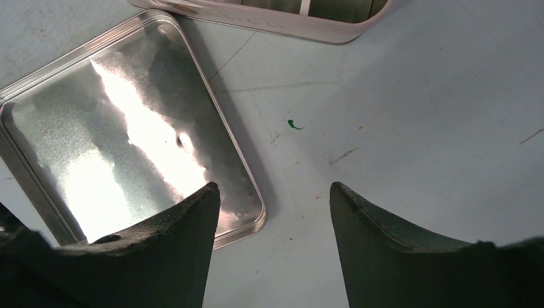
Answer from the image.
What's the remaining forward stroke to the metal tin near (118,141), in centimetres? 7.2 centimetres
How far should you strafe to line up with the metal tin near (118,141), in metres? Left by 0.128 metres
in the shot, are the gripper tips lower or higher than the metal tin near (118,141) Lower
